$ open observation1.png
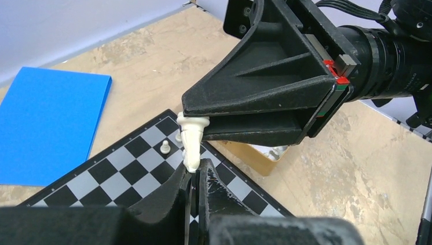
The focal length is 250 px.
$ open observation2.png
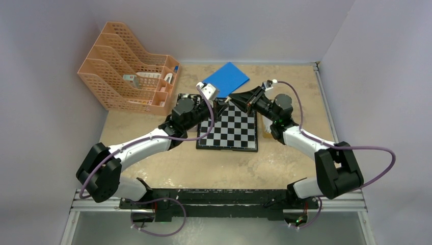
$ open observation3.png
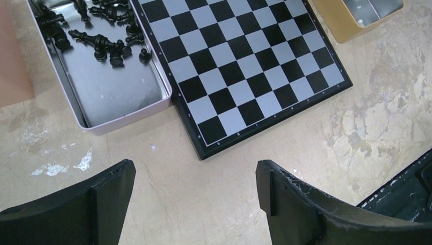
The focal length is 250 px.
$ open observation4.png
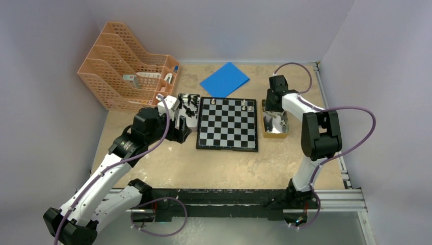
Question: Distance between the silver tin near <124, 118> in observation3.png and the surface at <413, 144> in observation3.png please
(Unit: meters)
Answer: I get 0.478m.

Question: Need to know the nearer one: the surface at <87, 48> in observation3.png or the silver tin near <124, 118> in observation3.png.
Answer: The silver tin near <124, 118> in observation3.png is in front.

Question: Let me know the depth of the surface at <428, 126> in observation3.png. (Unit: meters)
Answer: Approximately 0.452m.

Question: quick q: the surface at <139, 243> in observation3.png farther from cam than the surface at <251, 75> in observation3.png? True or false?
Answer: false

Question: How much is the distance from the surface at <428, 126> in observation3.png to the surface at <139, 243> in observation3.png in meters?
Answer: Close to 0.521m.

